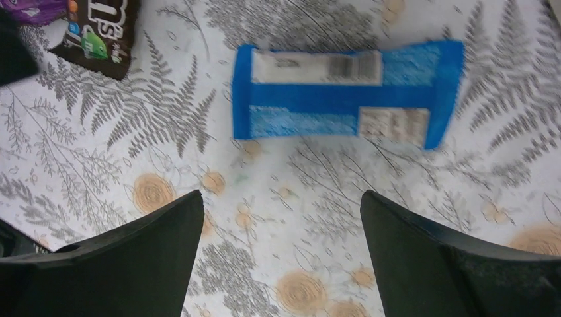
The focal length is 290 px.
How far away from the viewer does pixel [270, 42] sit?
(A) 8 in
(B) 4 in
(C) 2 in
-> A
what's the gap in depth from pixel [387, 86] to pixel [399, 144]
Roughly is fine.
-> 1 in
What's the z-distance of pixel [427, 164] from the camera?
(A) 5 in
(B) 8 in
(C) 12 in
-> B
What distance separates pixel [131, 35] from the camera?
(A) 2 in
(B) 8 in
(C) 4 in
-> B
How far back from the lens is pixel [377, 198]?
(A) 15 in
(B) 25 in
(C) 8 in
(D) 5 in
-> D
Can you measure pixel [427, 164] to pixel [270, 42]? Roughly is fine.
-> 5 in
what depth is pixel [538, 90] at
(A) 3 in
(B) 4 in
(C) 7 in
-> C
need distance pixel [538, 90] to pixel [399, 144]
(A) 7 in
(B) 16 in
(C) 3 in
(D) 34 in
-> C
